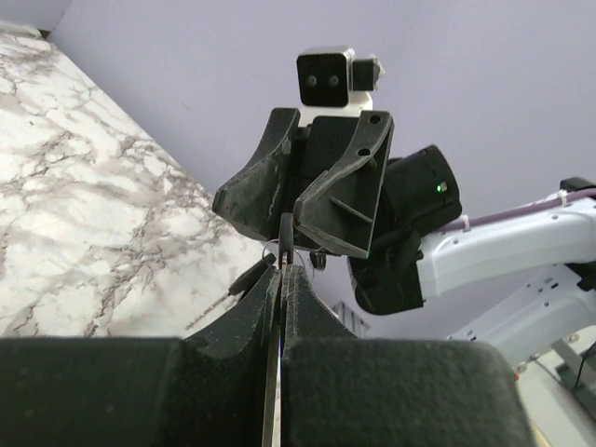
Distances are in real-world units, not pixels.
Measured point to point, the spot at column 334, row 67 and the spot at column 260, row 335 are 9.5 inches apart.
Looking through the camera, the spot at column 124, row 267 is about 15.5 inches away.
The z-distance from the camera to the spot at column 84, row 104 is 21.8 inches.
